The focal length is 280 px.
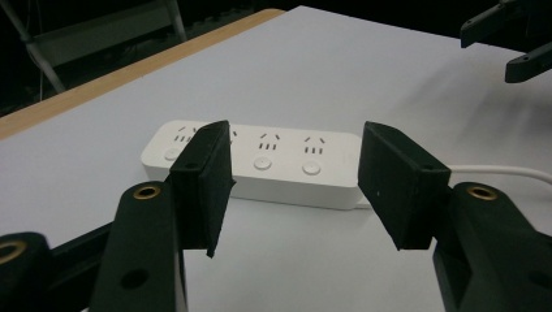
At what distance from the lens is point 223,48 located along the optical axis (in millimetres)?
496

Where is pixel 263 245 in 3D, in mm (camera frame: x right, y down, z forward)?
(-10, 71, 224)

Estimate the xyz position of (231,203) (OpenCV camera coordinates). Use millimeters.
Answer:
(-41, 43, 256)

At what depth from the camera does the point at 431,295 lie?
0.627 feet

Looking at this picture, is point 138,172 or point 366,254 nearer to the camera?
point 366,254

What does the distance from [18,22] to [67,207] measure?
150.8 centimetres

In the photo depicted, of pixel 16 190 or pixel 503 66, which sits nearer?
pixel 16 190

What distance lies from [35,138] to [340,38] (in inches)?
18.84

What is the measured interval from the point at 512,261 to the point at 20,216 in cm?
34.5

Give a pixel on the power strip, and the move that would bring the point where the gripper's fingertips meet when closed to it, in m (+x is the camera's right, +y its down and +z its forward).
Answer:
[261, 161], offset (-0.023, 0.003, 0.135)

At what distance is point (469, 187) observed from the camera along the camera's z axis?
0.246ft

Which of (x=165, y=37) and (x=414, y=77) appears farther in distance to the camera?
(x=165, y=37)

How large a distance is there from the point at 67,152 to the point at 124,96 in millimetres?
114

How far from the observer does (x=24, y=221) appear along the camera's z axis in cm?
25.1

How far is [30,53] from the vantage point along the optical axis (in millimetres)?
1294

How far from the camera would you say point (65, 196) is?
26.9 cm

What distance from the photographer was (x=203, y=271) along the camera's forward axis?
8.31 inches

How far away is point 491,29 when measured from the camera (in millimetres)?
274
